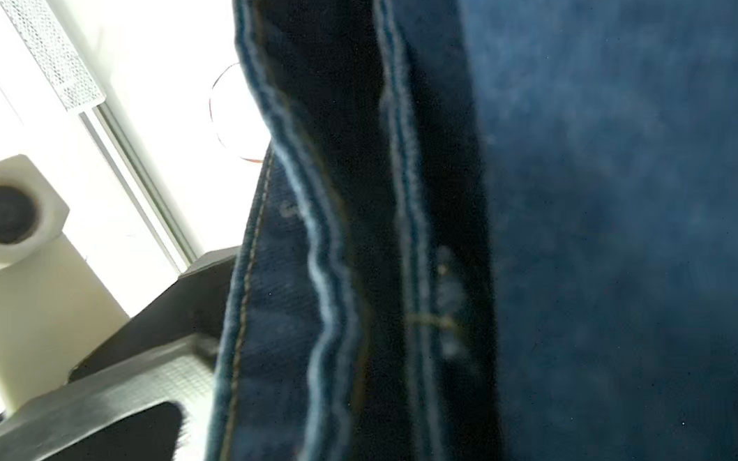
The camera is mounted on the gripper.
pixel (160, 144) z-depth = 648 millimetres.
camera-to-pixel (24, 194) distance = 183 millimetres.
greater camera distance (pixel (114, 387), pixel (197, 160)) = Pixel (197, 160).
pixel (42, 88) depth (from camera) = 586 millimetres.
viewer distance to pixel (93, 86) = 603 millimetres.
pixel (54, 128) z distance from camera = 608 millimetres.
